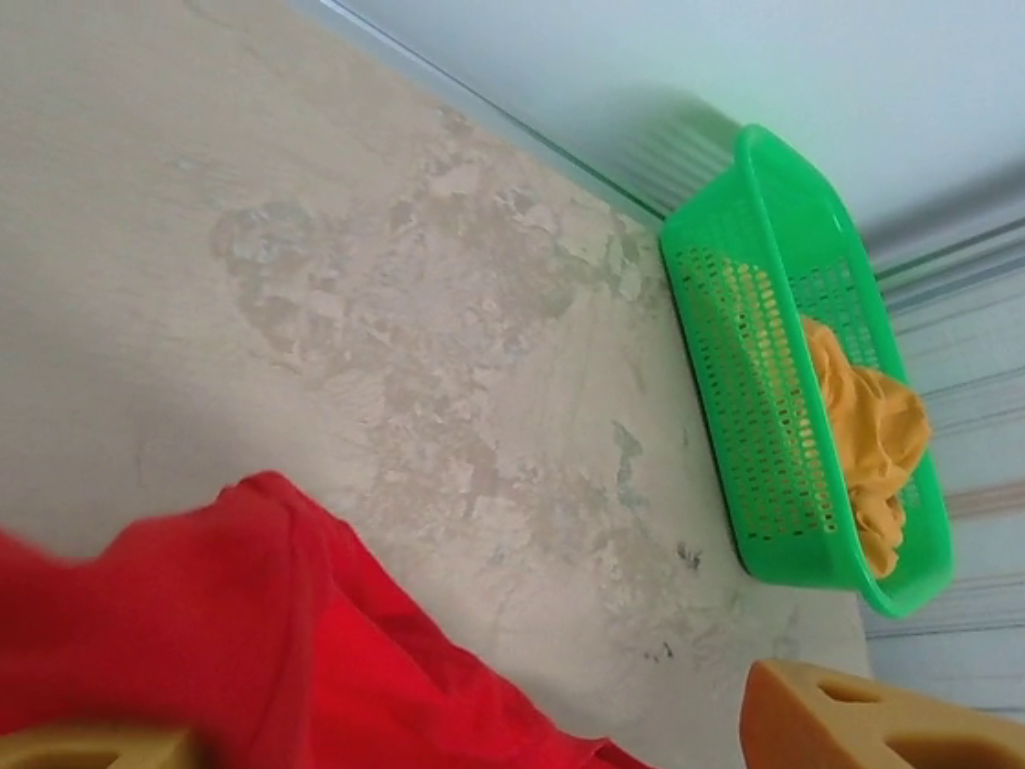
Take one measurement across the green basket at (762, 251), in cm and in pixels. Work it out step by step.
Actual span ≈ 32.9 cm
Edges: (741, 132), (857, 590)
Span in the image = √((857 - 741)² + (590 - 132)²) = 472 px
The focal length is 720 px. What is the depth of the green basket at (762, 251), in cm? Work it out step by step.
Distance = focal length × actual span / span in the image = 720 × 32.9 / 472 = 50.2 cm
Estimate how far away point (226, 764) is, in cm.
8.4
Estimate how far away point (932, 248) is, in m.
0.75
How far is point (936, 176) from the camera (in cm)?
72.3
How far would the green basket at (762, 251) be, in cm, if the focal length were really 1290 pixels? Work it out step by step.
Distance = focal length × actual span / span in the image = 1290 × 32.9 / 472 = 89.9 cm
